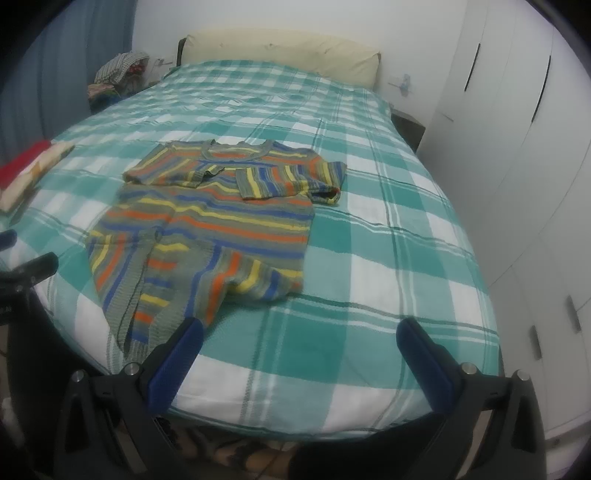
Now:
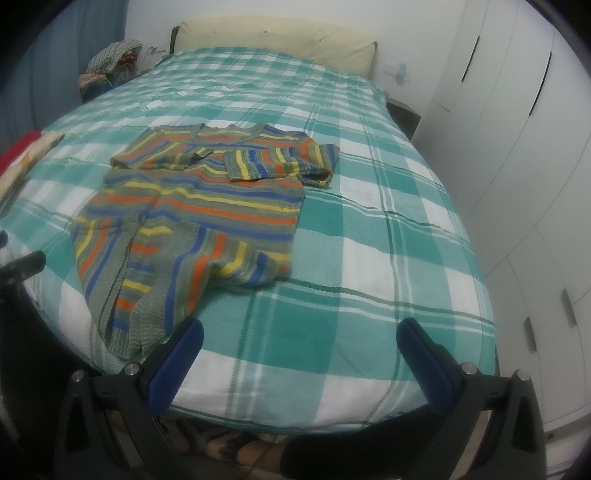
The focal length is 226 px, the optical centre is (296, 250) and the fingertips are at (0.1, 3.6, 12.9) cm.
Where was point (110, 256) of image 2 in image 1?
[127, 271]
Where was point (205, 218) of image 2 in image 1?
[219, 236]
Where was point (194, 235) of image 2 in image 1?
[210, 253]
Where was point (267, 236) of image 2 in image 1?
[279, 254]
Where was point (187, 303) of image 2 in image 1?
[205, 317]
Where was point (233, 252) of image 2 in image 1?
[247, 269]
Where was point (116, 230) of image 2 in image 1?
[133, 246]
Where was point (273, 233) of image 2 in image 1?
[284, 250]
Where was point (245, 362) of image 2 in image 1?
[259, 372]
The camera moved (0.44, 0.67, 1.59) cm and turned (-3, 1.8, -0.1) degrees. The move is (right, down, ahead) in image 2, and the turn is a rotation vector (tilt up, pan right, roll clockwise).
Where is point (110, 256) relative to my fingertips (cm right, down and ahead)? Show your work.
In image 1: (127, 271)
Lens distortion: too large to triangulate
Depth ≈ 20.6 cm
Right of the camera ≈ -22.8 cm
Down from the camera ≈ 0.7 cm
Offset = (right, down, depth) - fingertips = (-22.8, 0.7, 20.6) - (0.1, 3.6, 12.9) = (-22.9, -2.9, 7.7) cm
Between the fingers? no
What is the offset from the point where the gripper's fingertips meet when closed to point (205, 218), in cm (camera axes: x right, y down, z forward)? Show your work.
In image 1: (219, 236)
Lens distortion: small
Without the rotation = (219, 236) rotated by (3, -1.8, 0.1) degrees = (211, 224)
Disparity in x = 211 - 205 = 6 px, too small to triangulate
Depth ≈ 27.1 cm
Right of the camera ≈ -11.7 cm
Down from the camera ≈ -4.2 cm
Offset = (right, down, depth) - fingertips = (-11.7, -4.2, 27.1) - (0.1, 3.6, 12.9) = (-11.8, -7.8, 14.2) cm
Between the fingers? no
